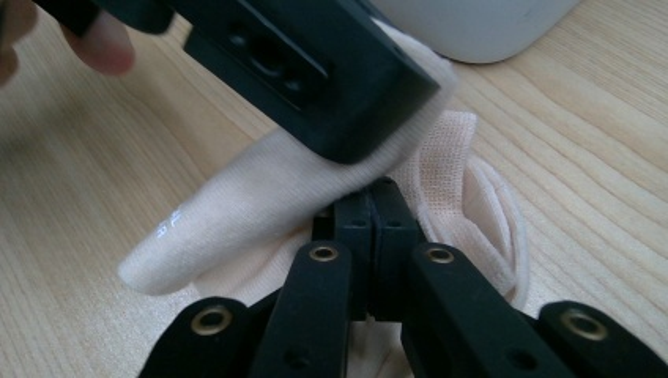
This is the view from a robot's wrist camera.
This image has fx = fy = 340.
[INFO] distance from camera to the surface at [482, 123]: 131 mm
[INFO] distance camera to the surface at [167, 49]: 153 mm
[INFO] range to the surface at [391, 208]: 79 mm
